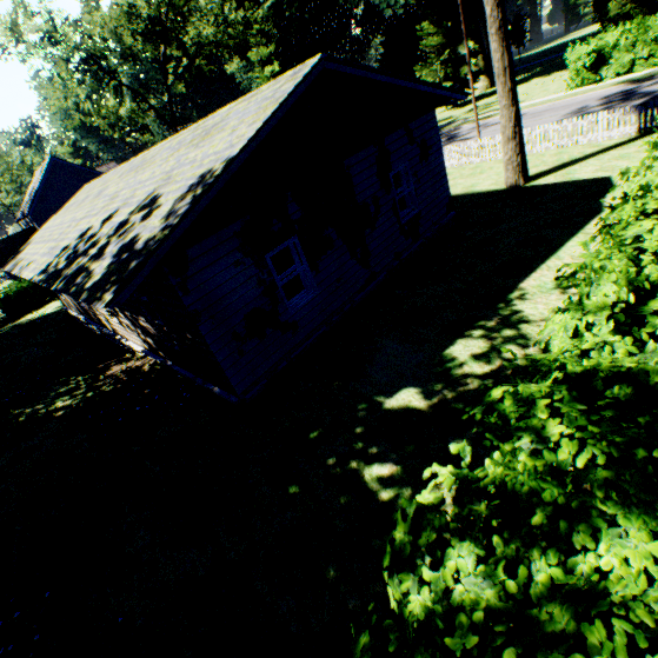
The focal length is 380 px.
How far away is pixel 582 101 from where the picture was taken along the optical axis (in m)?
25.5

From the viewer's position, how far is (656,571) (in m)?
2.41

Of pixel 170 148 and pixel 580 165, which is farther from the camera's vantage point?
pixel 580 165

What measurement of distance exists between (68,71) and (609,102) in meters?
41.2

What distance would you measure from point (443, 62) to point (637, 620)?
2017 inches

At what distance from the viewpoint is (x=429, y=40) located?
39761mm

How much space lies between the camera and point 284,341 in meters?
8.97

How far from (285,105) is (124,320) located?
8.64m

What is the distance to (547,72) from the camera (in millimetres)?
42759

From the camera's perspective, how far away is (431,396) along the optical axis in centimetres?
691

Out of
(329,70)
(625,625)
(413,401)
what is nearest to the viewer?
(625,625)

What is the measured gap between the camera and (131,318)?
36.5ft

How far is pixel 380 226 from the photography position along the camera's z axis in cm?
1090

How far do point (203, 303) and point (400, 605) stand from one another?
19.8 feet

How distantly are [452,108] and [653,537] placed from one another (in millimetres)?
50706

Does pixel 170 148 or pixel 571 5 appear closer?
pixel 170 148

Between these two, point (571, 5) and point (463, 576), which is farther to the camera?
point (571, 5)

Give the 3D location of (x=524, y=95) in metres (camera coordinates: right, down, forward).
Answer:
(18.02, -21.67, 35.12)

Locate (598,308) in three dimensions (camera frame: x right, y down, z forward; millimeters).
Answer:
(2724, -212, 3974)

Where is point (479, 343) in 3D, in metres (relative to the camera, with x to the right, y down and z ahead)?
(2.97, 0.27, 7.67)

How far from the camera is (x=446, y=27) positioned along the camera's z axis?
38.9m

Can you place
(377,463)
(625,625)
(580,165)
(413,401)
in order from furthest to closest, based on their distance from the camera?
1. (580,165)
2. (413,401)
3. (377,463)
4. (625,625)

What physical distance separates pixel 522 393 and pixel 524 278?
6705 mm
